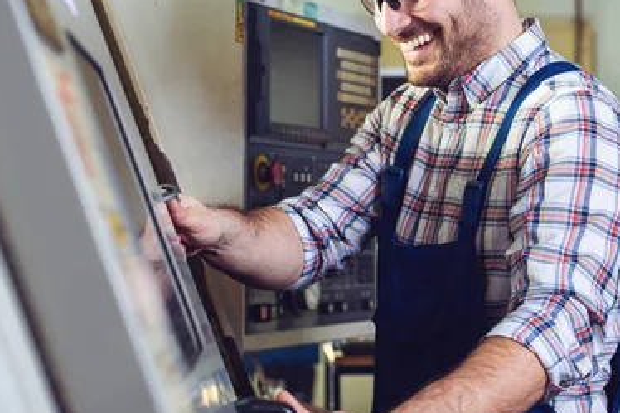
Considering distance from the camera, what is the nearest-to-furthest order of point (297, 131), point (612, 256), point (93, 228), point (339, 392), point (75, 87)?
point (93, 228) → point (75, 87) → point (612, 256) → point (297, 131) → point (339, 392)

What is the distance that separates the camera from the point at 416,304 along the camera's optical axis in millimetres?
1632

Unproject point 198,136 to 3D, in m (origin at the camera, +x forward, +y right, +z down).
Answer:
(1.96, -0.19, -0.12)

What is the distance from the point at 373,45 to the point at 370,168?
2.40 ft

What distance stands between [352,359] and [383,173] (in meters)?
1.38

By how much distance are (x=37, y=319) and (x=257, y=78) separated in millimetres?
1608

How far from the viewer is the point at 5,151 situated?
0.44 metres

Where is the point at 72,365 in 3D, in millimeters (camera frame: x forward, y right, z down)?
(444, -93, 62)

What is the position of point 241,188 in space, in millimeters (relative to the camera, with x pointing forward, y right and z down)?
(1971, -120, -32)

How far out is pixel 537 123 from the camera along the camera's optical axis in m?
1.50

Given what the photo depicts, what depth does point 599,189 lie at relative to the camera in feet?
4.59

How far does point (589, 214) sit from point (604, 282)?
0.09 m

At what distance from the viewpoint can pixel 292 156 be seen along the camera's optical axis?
2165 mm

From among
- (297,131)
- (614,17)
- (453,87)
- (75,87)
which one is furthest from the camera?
(614,17)

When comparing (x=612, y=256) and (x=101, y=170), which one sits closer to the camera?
(x=101, y=170)

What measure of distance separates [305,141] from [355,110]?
0.24 m

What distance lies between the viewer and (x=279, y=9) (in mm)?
2078

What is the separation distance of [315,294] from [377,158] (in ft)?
1.62

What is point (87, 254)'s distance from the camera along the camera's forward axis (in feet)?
1.47

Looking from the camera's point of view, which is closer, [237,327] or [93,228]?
[93,228]

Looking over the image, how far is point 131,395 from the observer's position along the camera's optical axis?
452mm

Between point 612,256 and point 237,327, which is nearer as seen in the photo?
point 612,256

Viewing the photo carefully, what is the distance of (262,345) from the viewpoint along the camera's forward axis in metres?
2.03
